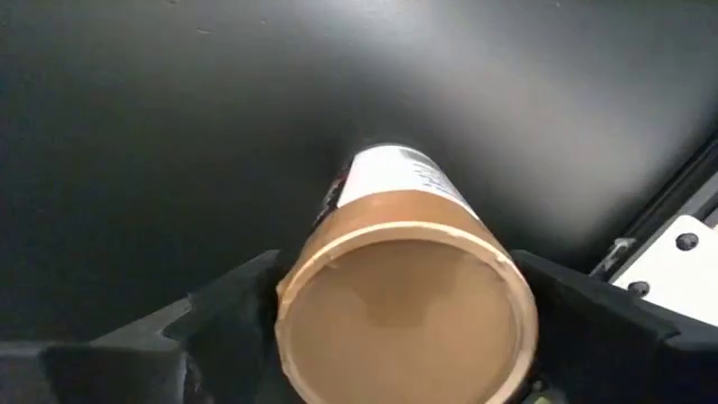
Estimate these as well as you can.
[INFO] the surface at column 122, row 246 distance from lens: 19.9 cm
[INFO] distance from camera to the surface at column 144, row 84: 17.3 cm
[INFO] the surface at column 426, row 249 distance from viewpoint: 7.4 cm
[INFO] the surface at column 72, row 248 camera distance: 20.0 cm
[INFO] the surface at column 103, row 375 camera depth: 4.5 cm
